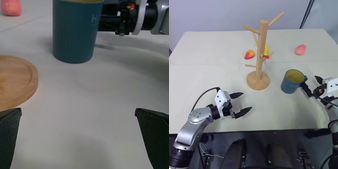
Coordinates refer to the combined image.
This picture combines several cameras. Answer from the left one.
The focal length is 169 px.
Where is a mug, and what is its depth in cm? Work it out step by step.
Position in the image: (76, 29)
Edges: (52, 31), (97, 31)
Size in pixels = 97 - 52 = 45 px
Physical size ~ 7.3 cm
Distance from the camera = focal length * physical size / size in pixels = 169 * 7.3 / 45 = 27.4 cm
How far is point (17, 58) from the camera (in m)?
0.275
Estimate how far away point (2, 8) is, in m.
0.461
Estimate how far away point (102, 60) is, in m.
0.313
